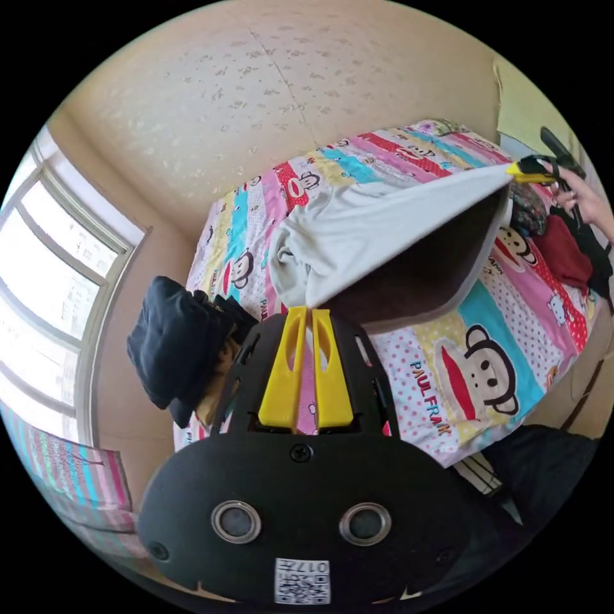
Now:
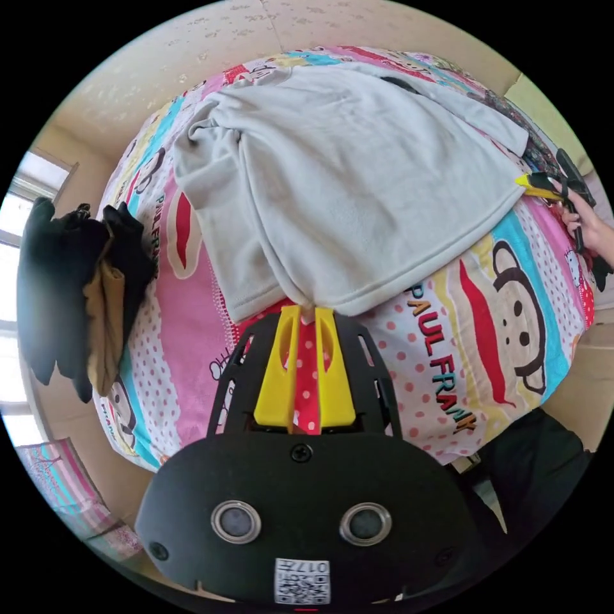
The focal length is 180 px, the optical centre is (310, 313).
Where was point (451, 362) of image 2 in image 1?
[436, 400]
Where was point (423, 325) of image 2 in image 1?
[420, 383]
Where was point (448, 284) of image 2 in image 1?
[434, 360]
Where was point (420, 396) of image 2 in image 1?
[420, 417]
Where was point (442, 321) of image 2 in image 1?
[430, 380]
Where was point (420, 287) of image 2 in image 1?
[419, 364]
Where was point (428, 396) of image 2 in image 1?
[425, 417]
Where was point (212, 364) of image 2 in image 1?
[312, 405]
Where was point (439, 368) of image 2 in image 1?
[429, 403]
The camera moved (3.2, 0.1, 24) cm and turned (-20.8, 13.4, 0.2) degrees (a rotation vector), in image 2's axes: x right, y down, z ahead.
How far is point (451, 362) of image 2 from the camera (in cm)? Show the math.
In image 1: (436, 400)
Lens distortion: too large to triangulate
Depth by eye ~ 15.3 cm
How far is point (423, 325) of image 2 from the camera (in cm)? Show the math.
In image 1: (420, 383)
Lens distortion: too large to triangulate
Depth by eye ~ 16.8 cm
